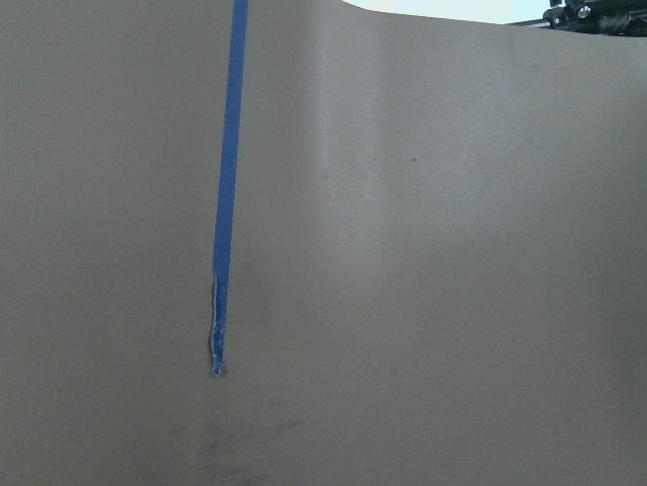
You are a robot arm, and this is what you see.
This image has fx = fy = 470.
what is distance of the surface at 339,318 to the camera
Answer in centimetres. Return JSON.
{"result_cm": 28.1}
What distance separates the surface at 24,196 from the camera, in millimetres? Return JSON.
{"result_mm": 279}
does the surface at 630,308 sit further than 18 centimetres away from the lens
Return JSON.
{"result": true}
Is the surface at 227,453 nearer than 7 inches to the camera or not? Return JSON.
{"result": false}
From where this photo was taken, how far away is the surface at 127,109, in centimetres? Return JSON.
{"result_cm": 30.1}
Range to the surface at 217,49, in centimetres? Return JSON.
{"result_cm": 32.0}
